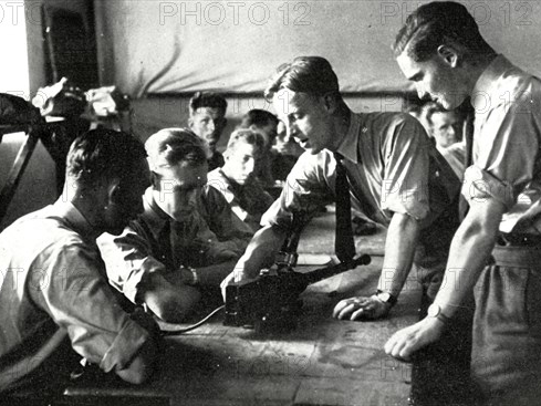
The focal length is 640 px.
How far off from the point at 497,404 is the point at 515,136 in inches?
22.3

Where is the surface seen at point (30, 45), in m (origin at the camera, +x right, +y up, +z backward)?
(-1.27, 0.83, -3.39)

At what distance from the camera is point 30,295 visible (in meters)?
1.26

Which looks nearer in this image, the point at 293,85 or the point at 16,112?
the point at 293,85

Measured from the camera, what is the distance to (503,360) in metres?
1.43

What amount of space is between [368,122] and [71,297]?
1013 mm

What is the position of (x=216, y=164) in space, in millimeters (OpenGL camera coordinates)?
(-312, 223, -3671)

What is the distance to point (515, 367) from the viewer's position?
140 centimetres

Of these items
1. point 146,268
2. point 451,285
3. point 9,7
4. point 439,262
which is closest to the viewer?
point 451,285

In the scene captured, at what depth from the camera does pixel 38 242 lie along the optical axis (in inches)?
49.1

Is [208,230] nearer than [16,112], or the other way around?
[208,230]

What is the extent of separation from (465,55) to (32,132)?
226cm

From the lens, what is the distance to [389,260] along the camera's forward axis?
1.67 metres

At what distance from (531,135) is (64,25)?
3.05 meters

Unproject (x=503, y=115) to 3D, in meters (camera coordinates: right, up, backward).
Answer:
(0.48, 0.18, -1.32)

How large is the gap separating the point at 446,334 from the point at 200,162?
2.96ft

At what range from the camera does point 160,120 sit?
413 centimetres

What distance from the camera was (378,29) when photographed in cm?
384

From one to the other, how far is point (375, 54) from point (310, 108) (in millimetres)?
2212

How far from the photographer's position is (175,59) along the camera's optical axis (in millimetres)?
3800

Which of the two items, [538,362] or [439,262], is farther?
[439,262]

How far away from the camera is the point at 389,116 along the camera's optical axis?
5.98 ft

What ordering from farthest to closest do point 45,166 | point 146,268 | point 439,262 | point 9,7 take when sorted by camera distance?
point 45,166 > point 9,7 > point 439,262 > point 146,268
